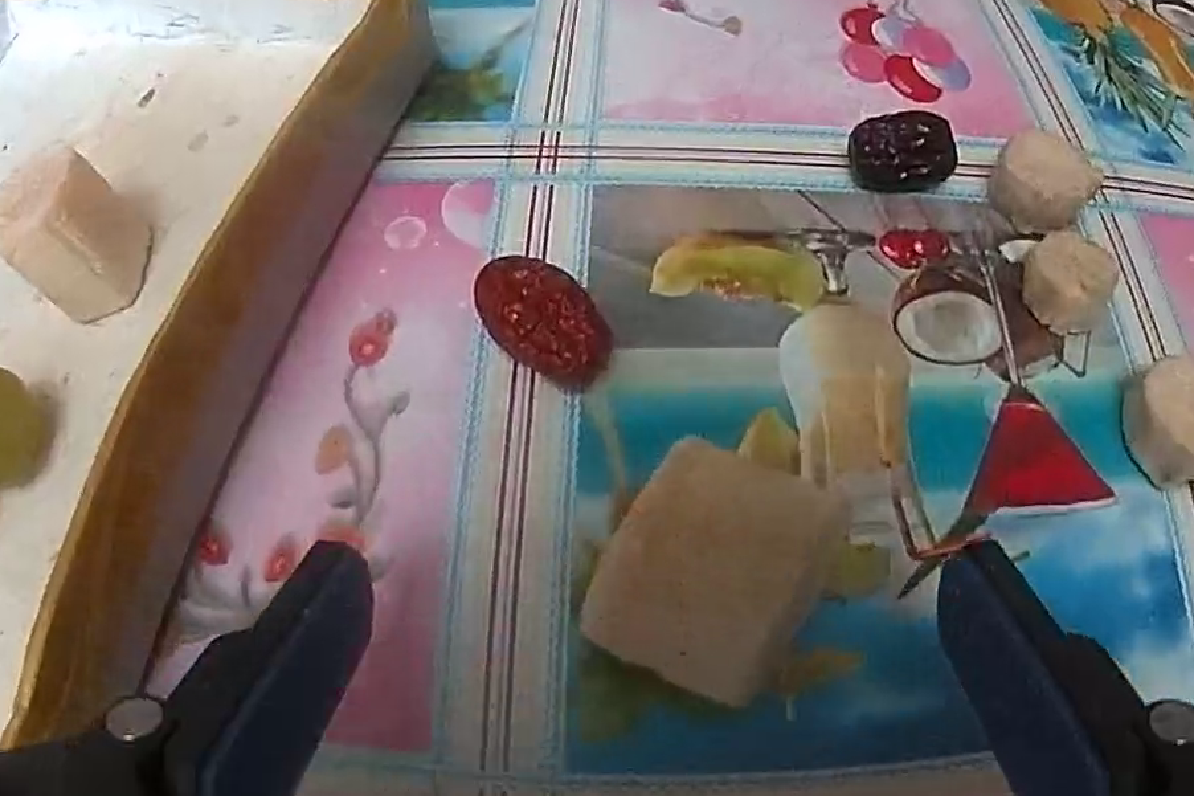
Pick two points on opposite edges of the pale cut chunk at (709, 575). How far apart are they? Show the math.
Actual span ≈ 3.5 cm
Edges: (659, 677), (765, 464)
Apparent span = sqrt((765 - 659)^2 + (677 - 464)^2) = 238 px
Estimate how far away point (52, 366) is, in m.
0.15
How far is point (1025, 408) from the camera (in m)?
0.16
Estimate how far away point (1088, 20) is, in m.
0.25
